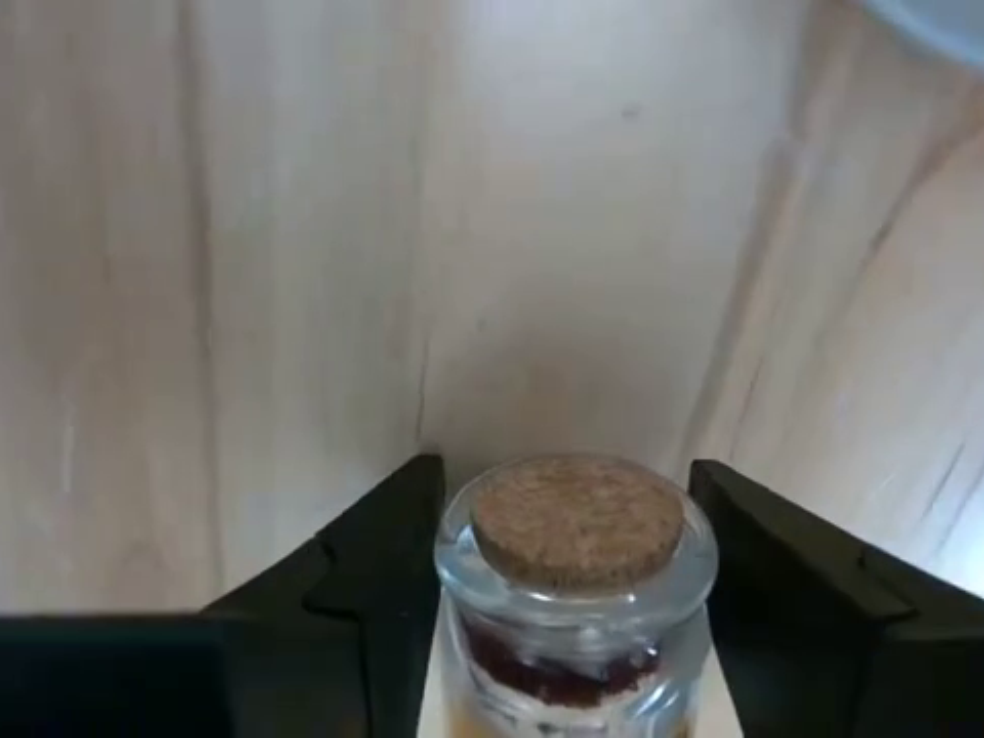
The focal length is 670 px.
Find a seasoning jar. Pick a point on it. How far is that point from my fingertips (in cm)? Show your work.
Where the fingertips would meet: pixel (573, 485), depth: about 10.9 cm
Seasoning jar: pixel (577, 544), depth: about 8.0 cm
Ahead = object depth - fingertip depth = 8.0 - 10.9 = -2.9 cm
Right of the fingertips: about -0.2 cm
Down from the fingertips: about 0.2 cm
Total distance = sqrt(ahead^2 + right^2 + down^2) = sqrt((-2.9)^2 + (-0.2)^2 + 0.2^2) = 2.9 cm
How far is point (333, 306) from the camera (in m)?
0.086
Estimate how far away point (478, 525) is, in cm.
8.3
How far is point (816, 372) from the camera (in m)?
0.107
